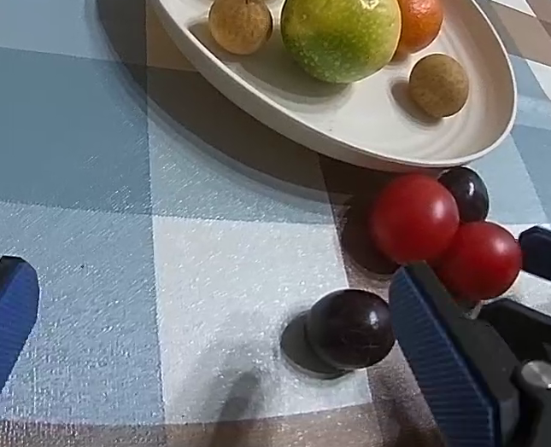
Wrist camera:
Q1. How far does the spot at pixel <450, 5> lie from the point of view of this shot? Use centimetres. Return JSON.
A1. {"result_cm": 32.8}

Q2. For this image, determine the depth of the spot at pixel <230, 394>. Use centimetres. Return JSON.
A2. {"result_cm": 17.3}

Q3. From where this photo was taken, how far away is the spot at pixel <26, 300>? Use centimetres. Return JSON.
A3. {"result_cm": 11.3}

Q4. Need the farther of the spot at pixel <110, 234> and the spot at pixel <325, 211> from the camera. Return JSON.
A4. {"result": "spot at pixel <325, 211>"}

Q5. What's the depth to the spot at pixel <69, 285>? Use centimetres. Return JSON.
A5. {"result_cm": 16.7}

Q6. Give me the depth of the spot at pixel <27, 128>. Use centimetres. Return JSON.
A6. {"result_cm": 18.6}

